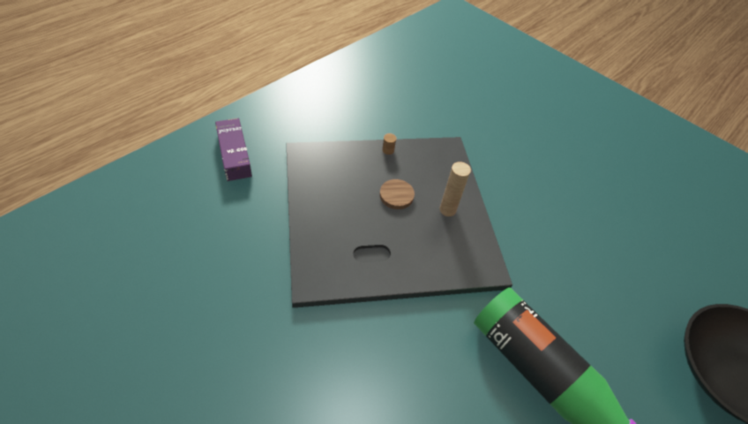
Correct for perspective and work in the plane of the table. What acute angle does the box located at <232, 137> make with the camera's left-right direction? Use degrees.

72

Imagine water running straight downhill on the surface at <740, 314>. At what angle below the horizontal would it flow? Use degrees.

63

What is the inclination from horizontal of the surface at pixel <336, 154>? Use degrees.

0

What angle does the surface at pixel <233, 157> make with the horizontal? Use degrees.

0

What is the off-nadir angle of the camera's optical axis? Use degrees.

38

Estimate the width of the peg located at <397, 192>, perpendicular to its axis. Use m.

0.04

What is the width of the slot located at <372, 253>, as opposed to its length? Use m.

0.02

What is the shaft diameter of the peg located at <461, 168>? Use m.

0.02

